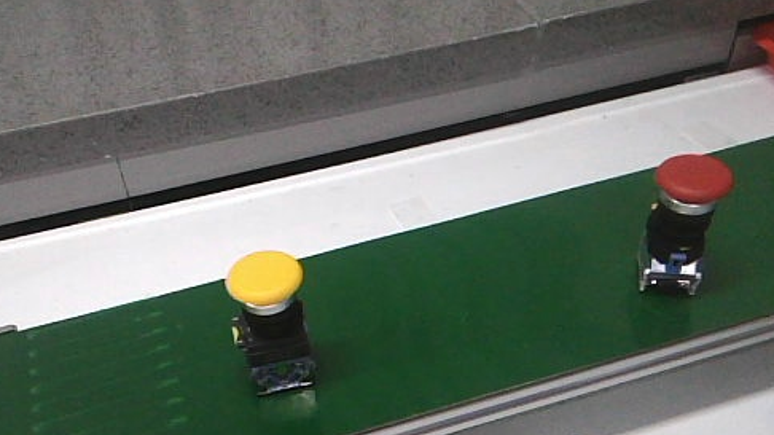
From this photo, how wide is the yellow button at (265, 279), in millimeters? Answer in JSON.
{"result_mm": 37}

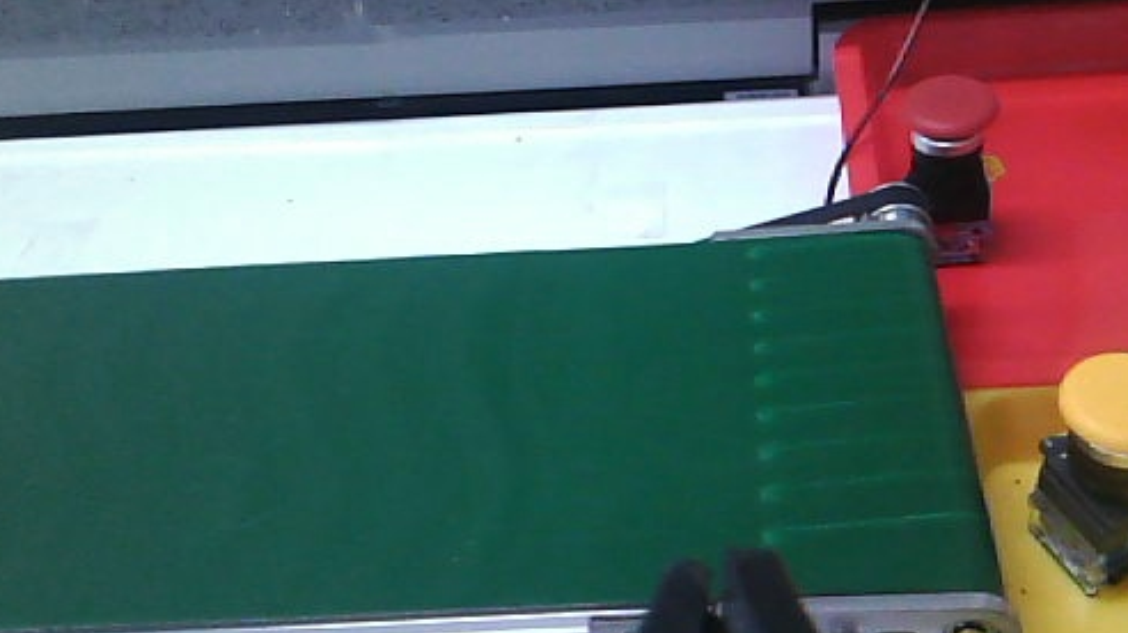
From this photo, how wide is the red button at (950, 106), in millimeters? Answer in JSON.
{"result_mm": 35}

